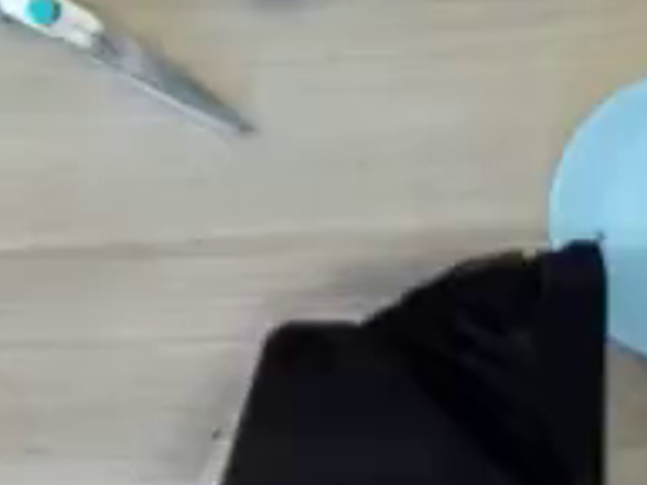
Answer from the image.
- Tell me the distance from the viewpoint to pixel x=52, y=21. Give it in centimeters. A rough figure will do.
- The depth is 51 cm.
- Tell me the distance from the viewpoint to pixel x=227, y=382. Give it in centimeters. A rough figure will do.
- The depth is 50 cm.
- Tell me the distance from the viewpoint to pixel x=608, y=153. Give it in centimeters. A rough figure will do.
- The depth is 47 cm.
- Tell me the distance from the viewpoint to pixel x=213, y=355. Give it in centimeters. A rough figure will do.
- The depth is 50 cm.
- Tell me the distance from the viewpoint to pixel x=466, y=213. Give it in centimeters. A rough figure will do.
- The depth is 49 cm.
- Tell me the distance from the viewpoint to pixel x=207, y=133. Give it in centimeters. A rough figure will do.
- The depth is 51 cm.
